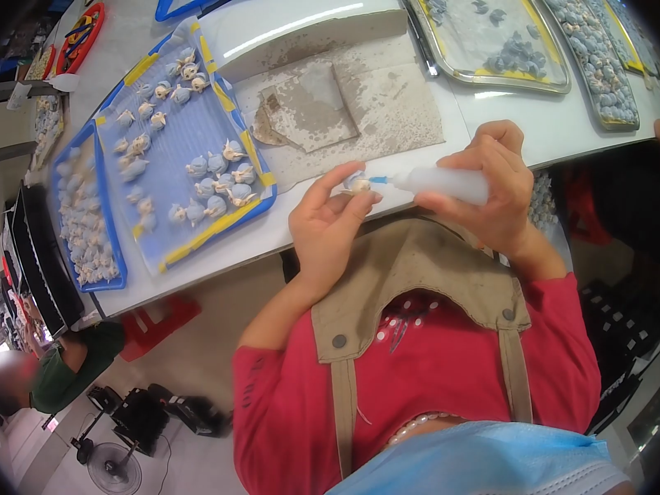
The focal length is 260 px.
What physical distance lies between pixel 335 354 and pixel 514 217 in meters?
0.190

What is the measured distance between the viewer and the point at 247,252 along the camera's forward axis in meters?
0.341

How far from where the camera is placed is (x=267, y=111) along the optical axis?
0.898 feet

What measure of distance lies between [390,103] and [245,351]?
37.4 cm

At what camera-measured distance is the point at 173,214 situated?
11.78 inches

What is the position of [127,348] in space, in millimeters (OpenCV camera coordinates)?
(-996, 487, 875)

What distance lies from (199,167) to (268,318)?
8.39 inches

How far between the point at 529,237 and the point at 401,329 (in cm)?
15.9

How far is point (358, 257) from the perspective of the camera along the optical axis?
0.275 m

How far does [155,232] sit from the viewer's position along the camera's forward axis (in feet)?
1.067

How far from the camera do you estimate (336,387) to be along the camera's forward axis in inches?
7.35

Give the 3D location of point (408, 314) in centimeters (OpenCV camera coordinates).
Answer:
(7.5, 6.3, 22.8)

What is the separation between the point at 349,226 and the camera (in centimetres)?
23.5

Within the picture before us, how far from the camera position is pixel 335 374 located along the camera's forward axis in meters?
0.197

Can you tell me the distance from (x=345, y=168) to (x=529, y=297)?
0.242 meters

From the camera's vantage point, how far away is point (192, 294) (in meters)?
1.258

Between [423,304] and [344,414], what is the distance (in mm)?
125

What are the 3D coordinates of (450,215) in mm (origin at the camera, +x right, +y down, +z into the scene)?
(91, -25, 177)
